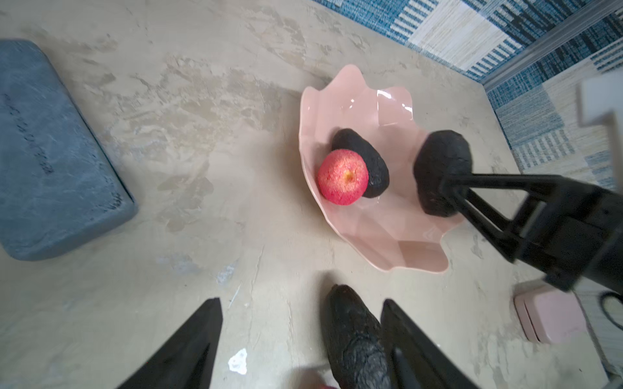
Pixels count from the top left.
Operator: Once the picture is given a quarter turn to the right, is the red fruit located at <342, 173> positioned lower or higher than the dark bumpy avocado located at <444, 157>?
Robot: higher
Operator: Counting items across the picture from one side, which side, left or right, should you count from for the red fruit located at <342, 173> to be counted before the dark bumpy avocado?
Robot: left
